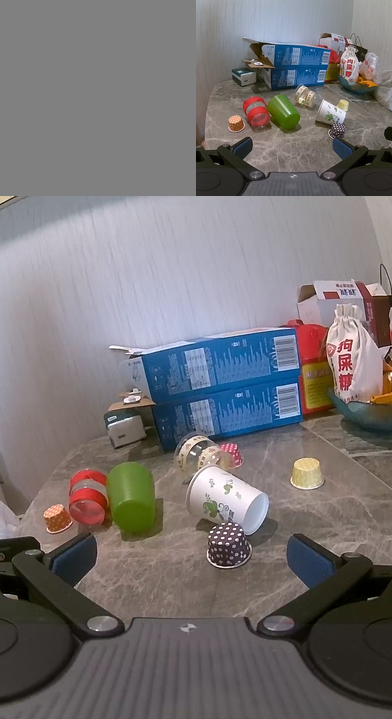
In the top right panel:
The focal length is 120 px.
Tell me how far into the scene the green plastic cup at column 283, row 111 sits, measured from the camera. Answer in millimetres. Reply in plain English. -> From the viewpoint of this photo, the green plastic cup at column 283, row 111 is 320 mm away.
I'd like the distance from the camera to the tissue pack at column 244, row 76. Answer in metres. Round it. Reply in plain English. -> The tissue pack at column 244, row 76 is at a depth of 0.56 m.
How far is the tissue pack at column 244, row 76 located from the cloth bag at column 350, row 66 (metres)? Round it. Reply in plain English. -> The vector from the tissue pack at column 244, row 76 to the cloth bag at column 350, row 66 has a length of 0.53 m.
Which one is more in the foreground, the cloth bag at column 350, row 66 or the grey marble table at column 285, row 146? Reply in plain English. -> Between the cloth bag at column 350, row 66 and the grey marble table at column 285, row 146, the one that comes first in depth is the grey marble table.
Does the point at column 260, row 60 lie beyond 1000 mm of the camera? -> No
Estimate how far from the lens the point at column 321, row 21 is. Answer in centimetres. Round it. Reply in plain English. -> The distance between the lens and the point at column 321, row 21 is 80 cm.
